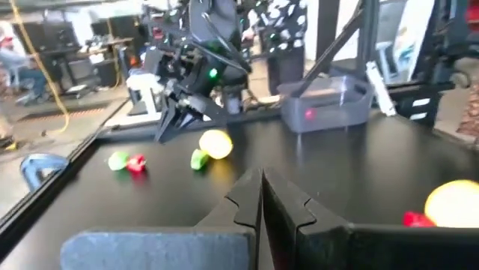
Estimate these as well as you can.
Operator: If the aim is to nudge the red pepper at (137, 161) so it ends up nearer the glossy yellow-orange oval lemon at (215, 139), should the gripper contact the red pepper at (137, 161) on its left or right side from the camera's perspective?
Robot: left
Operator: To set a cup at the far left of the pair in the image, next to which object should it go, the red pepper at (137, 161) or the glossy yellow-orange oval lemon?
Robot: the red pepper
